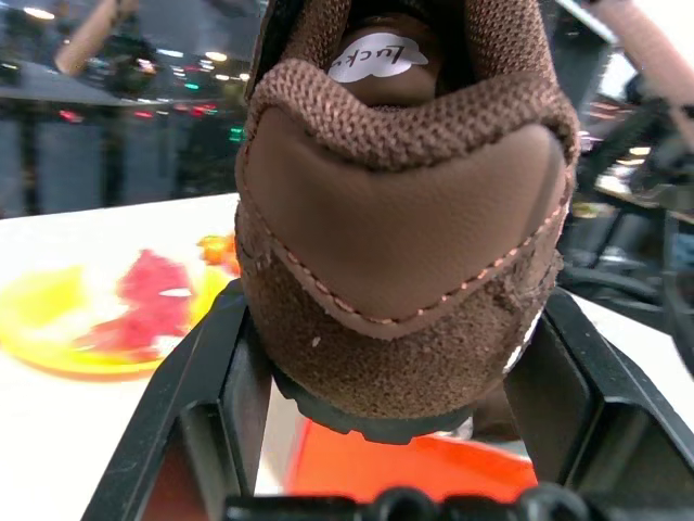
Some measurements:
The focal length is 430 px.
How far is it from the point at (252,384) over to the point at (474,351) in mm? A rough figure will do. That's roughly 37mm.
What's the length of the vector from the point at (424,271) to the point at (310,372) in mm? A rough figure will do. I'd say 26mm.
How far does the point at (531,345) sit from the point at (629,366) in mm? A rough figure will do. Best guess: 15mm.
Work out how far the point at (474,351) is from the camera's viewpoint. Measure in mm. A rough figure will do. It's roughly 63mm from the lens.
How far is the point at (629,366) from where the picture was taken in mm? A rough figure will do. The point at (629,366) sits about 66mm away.
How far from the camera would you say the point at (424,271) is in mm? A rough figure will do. 56mm, roughly.
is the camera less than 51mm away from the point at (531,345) no
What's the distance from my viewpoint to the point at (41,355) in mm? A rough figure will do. About 292mm.
